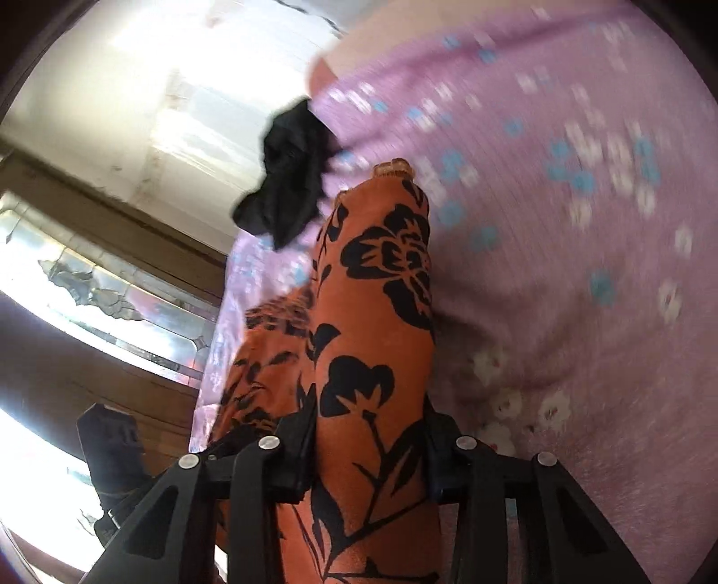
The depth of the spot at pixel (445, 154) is 24.0cm.
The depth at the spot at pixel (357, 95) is 35.2cm.
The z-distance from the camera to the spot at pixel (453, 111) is 25.8cm.
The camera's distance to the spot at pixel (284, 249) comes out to 45.9cm.
